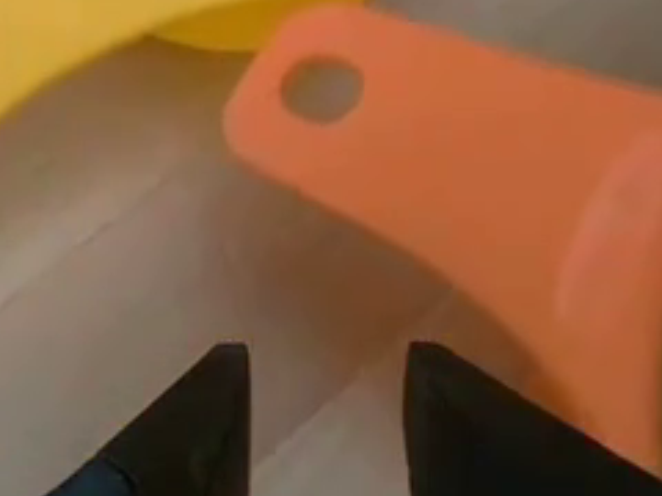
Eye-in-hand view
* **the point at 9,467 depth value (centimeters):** 14
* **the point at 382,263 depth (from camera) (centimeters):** 16
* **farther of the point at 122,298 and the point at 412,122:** point at 122,298
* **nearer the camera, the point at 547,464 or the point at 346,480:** point at 547,464
